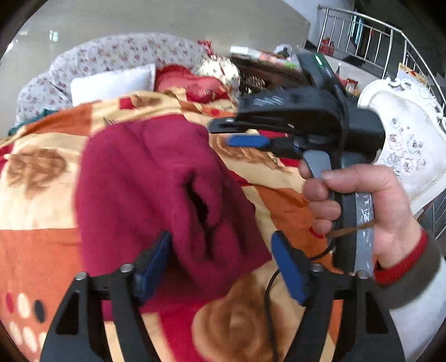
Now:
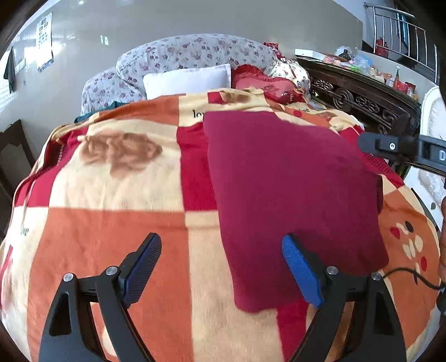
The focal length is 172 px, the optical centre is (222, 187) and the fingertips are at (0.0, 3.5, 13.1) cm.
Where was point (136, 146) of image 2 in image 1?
[47, 163]
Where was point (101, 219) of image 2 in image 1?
[21, 240]
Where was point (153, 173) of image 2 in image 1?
[55, 191]
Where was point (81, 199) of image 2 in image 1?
[6, 222]
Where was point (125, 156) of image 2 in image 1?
[38, 175]
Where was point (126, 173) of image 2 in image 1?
[36, 193]
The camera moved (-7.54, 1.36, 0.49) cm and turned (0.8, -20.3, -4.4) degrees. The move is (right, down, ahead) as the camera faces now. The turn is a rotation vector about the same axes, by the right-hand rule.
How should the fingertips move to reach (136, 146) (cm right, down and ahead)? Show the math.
Same point in image 1: (47, 163)
Lens distortion: too large to triangulate
Depth by eye ~ 28.4 cm
Right of the camera ~ -15.8 cm
Down from the camera ~ -7.7 cm
Offset = (right, down, depth) - fingertips = (-15.8, -7.7, 28.4) - (0.0, 3.5, 13.1) = (-15.8, -11.2, 15.3) cm
Between the fingers? no
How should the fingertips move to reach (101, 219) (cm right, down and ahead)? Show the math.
Same point in image 1: (21, 240)
Lens distortion: too large to triangulate
Depth by eye ~ 18.7 cm
Right of the camera ~ -16.3 cm
Down from the camera ~ 4.3 cm
Offset = (right, down, depth) - fingertips = (-16.3, 4.3, 18.7) - (0.0, 3.5, 13.1) = (-16.3, 0.8, 5.6) cm
Between the fingers? no
